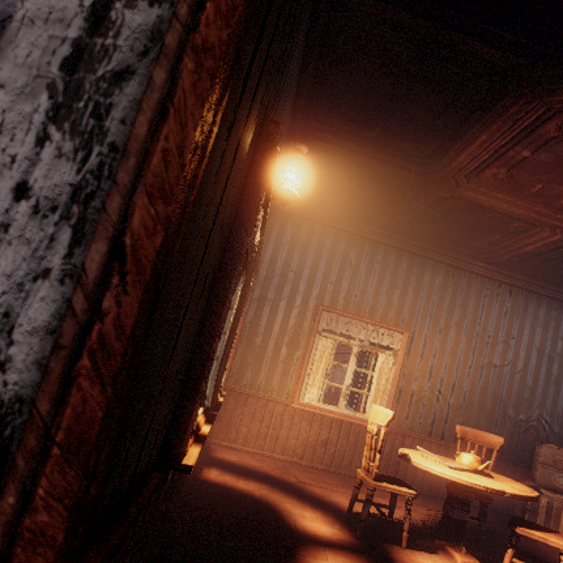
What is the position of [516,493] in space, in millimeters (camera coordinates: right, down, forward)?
(2129, 1915, 3487)

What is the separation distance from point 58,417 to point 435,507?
6475mm

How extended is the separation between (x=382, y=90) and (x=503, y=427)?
18.9ft

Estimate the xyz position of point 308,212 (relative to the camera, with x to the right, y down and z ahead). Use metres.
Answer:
(0.47, -1.11, 6.91)

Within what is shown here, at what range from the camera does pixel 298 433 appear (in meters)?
6.28

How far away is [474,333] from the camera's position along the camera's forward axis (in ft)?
22.5

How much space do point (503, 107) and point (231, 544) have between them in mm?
4142

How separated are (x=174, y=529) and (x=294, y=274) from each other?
4338 mm

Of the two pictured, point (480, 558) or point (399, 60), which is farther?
point (480, 558)

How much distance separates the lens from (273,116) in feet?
7.94

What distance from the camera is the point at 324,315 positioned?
6687mm

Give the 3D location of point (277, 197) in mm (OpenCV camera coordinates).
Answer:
(-20, -736, 3834)

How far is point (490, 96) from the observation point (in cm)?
348

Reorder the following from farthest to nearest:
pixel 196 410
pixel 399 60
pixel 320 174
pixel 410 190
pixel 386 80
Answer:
pixel 320 174, pixel 410 190, pixel 386 80, pixel 399 60, pixel 196 410

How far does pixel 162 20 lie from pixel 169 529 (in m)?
3.33

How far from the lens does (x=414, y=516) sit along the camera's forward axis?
485 cm

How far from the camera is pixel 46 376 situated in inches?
16.3

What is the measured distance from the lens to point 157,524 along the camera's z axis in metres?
1.99

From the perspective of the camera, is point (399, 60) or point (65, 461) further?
point (399, 60)

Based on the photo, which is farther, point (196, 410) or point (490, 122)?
point (490, 122)

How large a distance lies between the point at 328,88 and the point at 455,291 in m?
4.34

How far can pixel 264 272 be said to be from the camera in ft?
22.1

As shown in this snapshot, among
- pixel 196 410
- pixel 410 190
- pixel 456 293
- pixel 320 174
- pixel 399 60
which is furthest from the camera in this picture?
pixel 456 293
